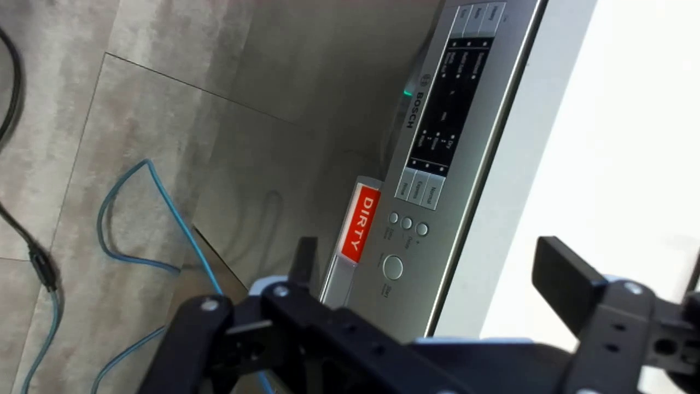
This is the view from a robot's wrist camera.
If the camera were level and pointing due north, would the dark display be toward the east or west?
East.
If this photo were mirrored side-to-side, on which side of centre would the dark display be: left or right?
Left.
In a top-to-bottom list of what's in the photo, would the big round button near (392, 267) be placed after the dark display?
Yes.
